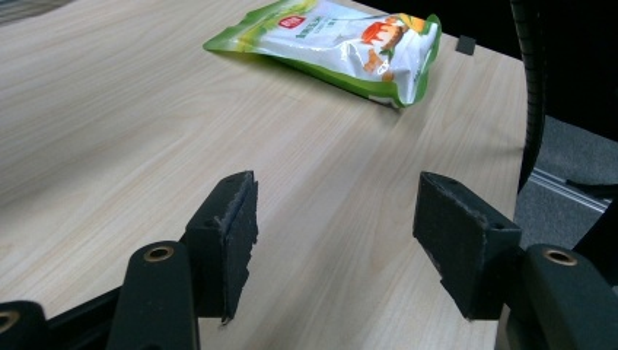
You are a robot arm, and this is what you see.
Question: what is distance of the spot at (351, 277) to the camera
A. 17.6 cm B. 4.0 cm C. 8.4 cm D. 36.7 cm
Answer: A

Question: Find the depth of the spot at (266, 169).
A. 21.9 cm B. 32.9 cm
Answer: A

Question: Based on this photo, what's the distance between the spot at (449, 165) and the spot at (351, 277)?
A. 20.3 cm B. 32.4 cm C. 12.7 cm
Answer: C

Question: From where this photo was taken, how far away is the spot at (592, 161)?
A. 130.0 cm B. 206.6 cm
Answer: A

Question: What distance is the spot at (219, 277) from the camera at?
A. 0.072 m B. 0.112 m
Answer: A

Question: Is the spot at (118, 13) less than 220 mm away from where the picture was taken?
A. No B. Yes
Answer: A

